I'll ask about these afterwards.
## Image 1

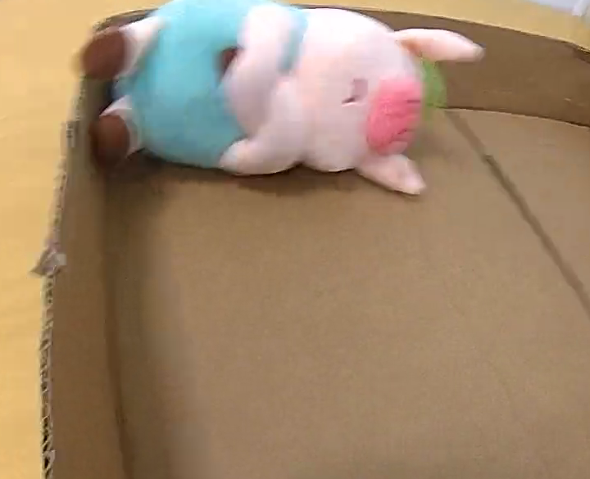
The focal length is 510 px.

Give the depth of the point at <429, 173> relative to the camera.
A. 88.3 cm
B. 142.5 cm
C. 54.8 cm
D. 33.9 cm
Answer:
D.
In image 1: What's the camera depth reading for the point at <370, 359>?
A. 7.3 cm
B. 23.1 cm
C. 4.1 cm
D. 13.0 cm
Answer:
B.
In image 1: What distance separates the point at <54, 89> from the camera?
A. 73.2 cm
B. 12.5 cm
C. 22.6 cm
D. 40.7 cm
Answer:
D.
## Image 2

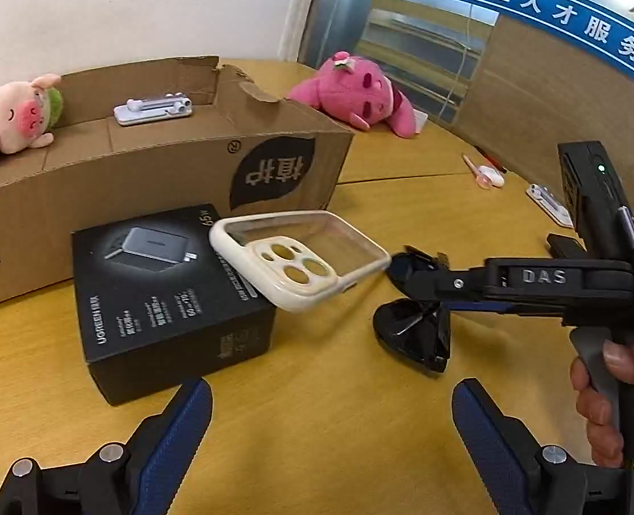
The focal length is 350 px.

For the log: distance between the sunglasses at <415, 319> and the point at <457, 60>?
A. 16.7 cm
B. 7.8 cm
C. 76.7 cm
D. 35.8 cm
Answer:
C.
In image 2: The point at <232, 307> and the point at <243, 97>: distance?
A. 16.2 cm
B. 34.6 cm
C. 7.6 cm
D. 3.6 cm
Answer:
B.
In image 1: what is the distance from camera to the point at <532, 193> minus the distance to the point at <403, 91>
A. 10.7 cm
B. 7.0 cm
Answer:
B.
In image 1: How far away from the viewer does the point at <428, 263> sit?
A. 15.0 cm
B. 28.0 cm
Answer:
B.
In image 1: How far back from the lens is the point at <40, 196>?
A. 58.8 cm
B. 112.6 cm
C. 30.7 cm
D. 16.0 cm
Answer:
C.
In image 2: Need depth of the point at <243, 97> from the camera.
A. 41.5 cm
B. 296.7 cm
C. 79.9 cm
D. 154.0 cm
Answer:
A.
